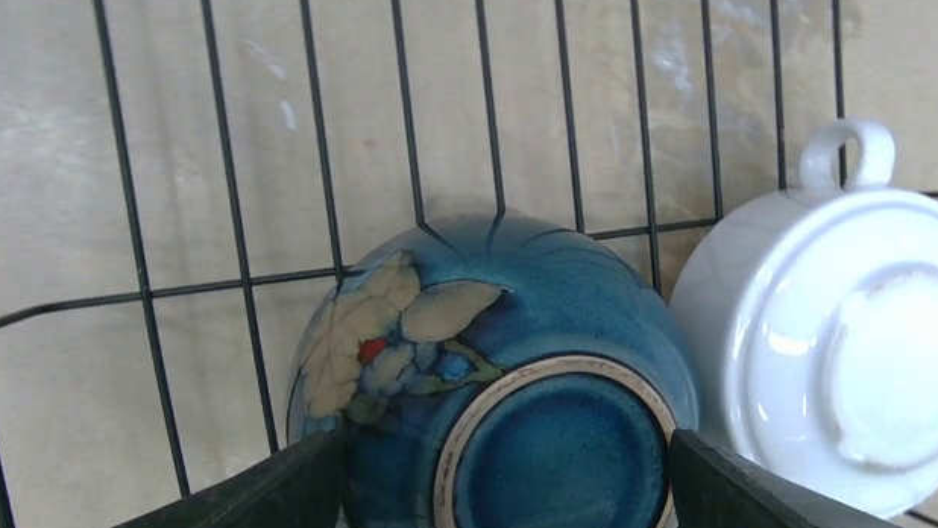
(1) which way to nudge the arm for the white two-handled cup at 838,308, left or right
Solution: Right.
